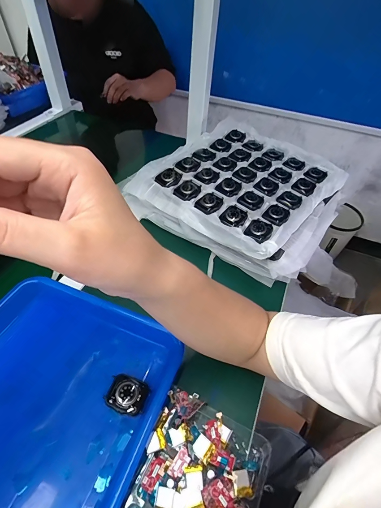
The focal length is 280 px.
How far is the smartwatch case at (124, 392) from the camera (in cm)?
31.2
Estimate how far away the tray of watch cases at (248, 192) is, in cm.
52.6
